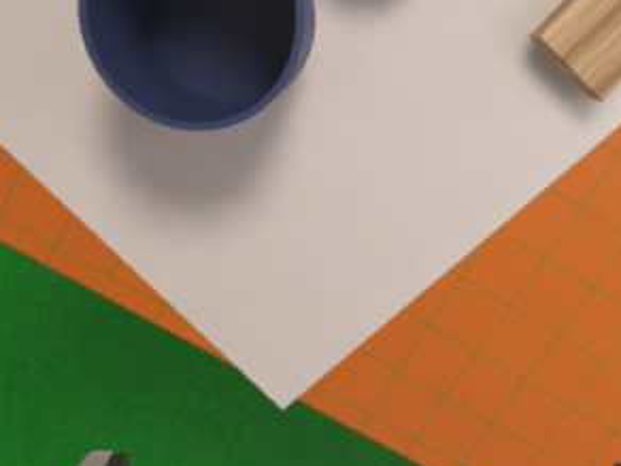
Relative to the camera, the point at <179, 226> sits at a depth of 15 in.
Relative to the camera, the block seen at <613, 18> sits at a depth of 13 in.
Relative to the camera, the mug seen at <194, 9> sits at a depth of 14 in.
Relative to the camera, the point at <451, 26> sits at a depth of 14 in.
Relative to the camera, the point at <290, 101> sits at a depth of 14 in.
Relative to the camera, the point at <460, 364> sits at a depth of 15 in.
